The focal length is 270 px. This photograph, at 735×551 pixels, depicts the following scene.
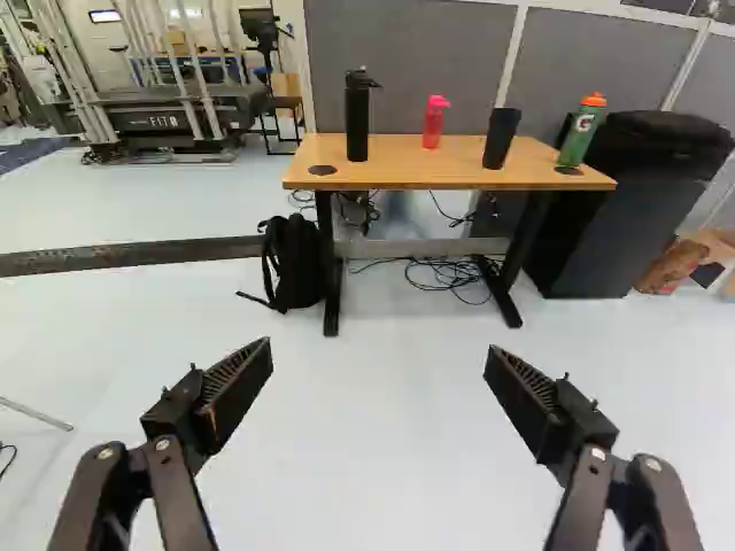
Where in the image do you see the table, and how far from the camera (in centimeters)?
(448,179), 80.0 centimeters

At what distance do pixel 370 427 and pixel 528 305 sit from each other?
97.1 centimetres

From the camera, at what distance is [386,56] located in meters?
1.05

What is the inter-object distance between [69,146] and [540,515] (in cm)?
559.4

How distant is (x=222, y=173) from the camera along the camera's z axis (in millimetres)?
2596

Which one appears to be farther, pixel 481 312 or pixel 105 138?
pixel 105 138

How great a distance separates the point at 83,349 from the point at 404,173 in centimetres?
145.4

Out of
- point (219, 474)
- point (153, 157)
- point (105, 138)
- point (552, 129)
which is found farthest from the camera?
point (153, 157)

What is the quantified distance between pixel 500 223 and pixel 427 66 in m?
0.87

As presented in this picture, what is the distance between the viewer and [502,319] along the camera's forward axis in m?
1.27

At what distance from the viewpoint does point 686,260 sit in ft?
4.21

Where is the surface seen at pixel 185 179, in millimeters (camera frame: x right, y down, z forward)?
(-1750, -989, 2489)

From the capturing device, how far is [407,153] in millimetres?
988

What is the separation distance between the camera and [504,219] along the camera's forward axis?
1552 mm

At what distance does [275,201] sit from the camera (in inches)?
84.44

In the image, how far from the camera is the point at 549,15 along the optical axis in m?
0.98

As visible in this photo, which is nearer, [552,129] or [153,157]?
[552,129]

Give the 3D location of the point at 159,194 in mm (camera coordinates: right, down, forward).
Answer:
(-1786, -764, 2226)

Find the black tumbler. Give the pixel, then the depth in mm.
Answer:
[501, 139], 803 mm
